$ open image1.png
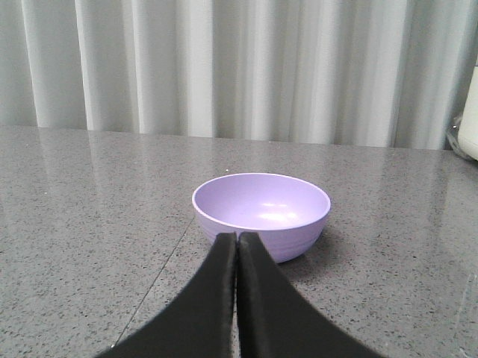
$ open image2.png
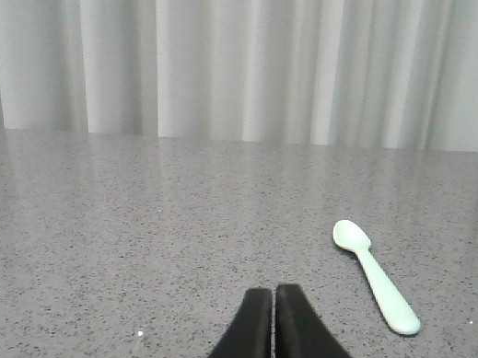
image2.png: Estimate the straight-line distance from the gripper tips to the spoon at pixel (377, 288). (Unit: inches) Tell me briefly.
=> Distance is 9.3 in.
